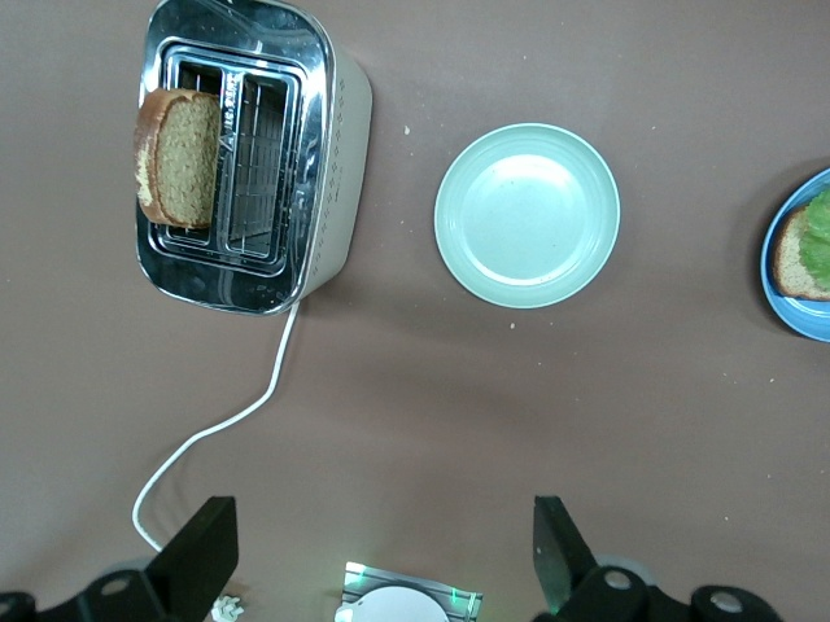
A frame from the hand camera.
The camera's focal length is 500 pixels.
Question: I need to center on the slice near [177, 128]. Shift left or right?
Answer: left

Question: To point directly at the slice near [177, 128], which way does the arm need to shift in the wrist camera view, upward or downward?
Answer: up

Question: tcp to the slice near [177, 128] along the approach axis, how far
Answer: 22.1 cm

